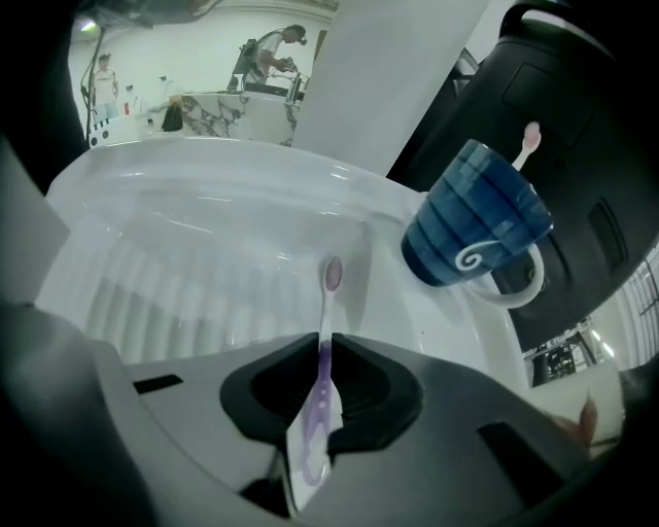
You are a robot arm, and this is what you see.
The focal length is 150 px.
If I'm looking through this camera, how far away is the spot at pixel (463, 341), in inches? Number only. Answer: 3.6
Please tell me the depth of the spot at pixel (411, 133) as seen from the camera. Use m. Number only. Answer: 0.262
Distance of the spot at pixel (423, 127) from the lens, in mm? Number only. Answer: 286
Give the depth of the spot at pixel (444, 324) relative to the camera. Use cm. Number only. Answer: 9.6
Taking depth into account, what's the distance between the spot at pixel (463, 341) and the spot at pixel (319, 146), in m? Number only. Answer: 0.379
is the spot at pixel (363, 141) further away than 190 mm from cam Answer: Yes.
